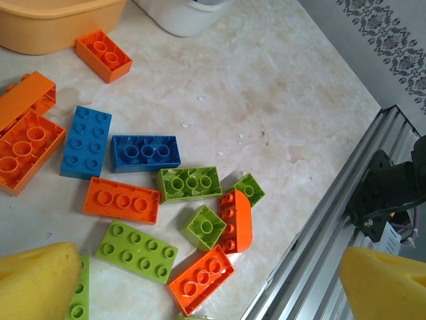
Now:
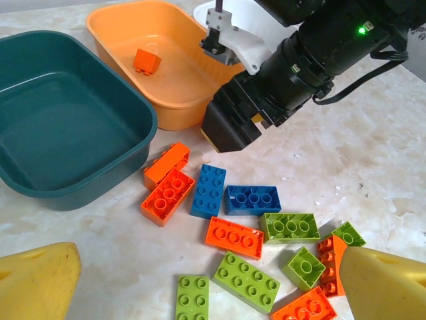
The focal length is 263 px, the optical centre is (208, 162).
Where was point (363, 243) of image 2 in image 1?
[263, 194]
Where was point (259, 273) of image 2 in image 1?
[153, 242]
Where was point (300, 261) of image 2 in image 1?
[200, 221]
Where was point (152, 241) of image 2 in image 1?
out of view
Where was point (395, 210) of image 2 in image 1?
[290, 157]
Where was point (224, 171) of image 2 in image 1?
[109, 116]
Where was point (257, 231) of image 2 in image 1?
[151, 191]
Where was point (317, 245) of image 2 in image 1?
[218, 200]
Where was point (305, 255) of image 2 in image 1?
[205, 213]
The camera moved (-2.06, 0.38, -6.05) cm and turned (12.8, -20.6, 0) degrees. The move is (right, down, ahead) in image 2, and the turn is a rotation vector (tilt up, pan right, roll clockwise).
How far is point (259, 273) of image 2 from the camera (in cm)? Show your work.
In image 1: (153, 242)
Lens distortion: small
Corrected for the turn = (153, 242) rotated by (-12.8, 20.6, 0) degrees = (248, 311)
Disparity in y = 311 - 273 = 38 px
Pixels from centre = 311 - 162 = 149 px
Depth = (focal length * move down - pixels from centre * move ahead) / disparity = (263 * 0.38 - 149 * (-6.05)) / 38 = (99.94 - (-901.45)) / 38 = 1001.39 / 38 = 26.4 cm
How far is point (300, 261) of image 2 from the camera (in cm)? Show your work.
In image 1: (200, 221)
Lens distortion: small
Corrected for the turn = (200, 221) rotated by (-12.8, 20.6, 0) degrees = (302, 293)
Disparity in y = 293 - 261 = 32 px
Pixels from centre = 293 - 162 = 131 px
Depth = (focal length * move down - pixels from centre * move ahead) / disparity = (263 * 0.38 - 131 * (-6.05)) / 32 = (99.94 - (-792.55)) / 32 = 892.49 / 32 = 27.9 cm
